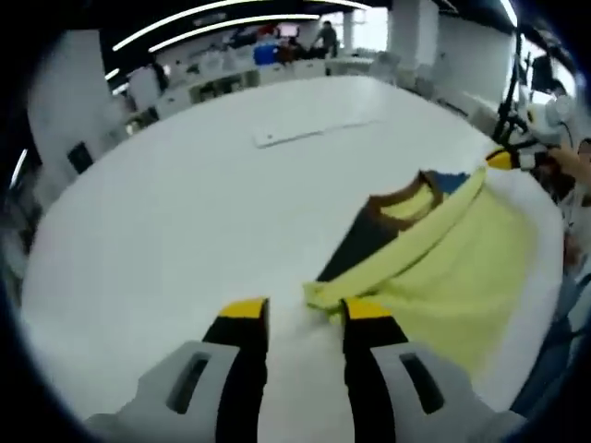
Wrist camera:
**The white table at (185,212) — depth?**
Roughly 24.8 cm

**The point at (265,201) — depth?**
Roughly 25.0 cm

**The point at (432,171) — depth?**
Roughly 26.4 cm

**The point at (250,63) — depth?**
Roughly 165.8 cm

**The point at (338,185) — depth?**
Roughly 26.3 cm

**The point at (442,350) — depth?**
Roughly 11.3 cm

